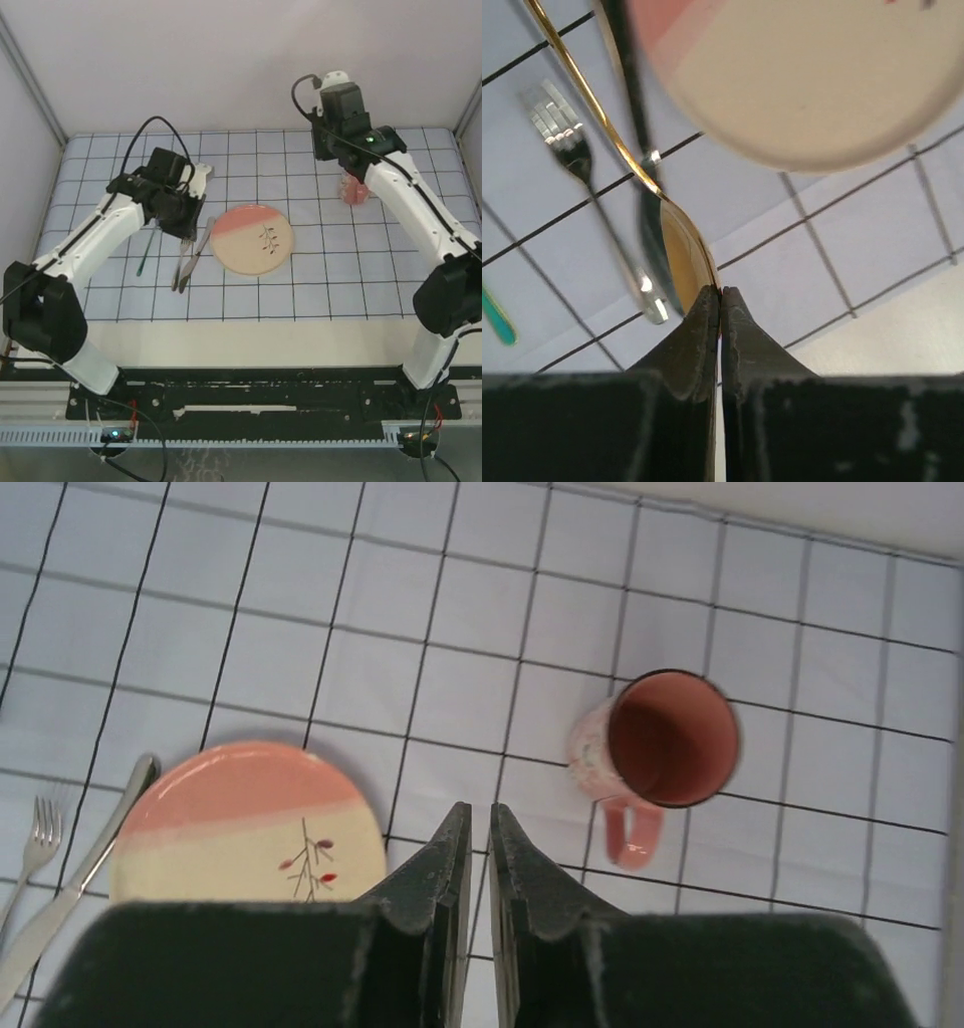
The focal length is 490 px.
Between the mug located at (670, 738) and the point at (896, 503), what's the distance (inches)? roughly 11.3 inches
Using depth, how far is the point at (287, 692) from the plate located at (228, 823) (inches)? roughly 4.6 inches
Estimate the distance between the camera and the plate located at (228, 823). Measure in inches. roughly 15.3 inches
What depth does the camera see the mug located at (670, 738) at (inches)? roughly 14.5 inches
